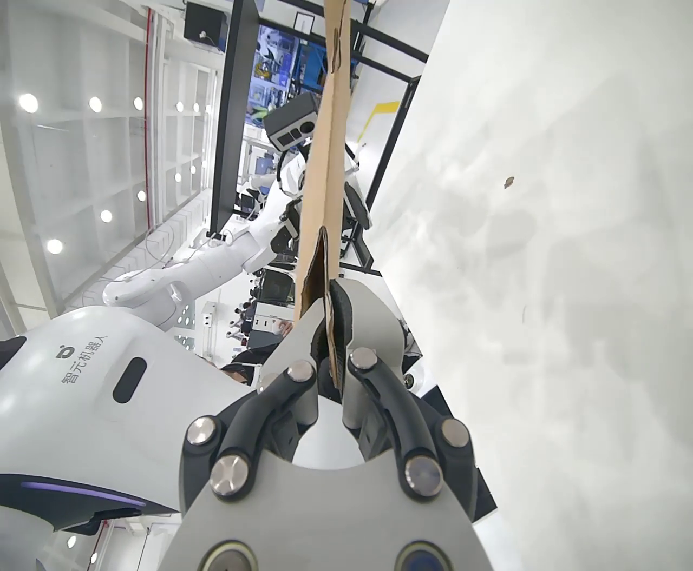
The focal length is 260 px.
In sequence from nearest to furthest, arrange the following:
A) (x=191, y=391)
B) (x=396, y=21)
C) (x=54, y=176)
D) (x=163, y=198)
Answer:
(x=191, y=391), (x=396, y=21), (x=54, y=176), (x=163, y=198)

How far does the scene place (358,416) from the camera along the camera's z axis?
0.280 feet

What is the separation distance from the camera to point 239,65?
2.630ft

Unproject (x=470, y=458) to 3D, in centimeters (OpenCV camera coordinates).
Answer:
(3.4, 4.3, 6.5)

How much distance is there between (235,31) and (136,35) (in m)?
5.067

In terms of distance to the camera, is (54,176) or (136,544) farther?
(136,544)

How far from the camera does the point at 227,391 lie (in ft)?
1.440

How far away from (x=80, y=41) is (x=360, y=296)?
5.235 meters

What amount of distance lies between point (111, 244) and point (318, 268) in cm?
563.0

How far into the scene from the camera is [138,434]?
316 mm

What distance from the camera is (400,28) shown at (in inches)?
99.37

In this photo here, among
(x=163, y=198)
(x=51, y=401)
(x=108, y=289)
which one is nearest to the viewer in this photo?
(x=51, y=401)

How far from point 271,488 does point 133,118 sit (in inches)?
236.06

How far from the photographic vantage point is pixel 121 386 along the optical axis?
32.8 cm

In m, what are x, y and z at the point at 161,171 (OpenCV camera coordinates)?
(-3.193, -2.144, 4.637)

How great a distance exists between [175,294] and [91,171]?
15.589 ft

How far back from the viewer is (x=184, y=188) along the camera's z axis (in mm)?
5339

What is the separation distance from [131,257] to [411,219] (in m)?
5.302

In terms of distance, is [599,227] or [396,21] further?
[396,21]

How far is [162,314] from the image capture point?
526mm

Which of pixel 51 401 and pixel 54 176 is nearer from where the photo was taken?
pixel 51 401

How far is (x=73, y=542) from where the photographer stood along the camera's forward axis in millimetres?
3352

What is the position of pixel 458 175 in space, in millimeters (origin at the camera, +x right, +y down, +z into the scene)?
(185, -170, 383)
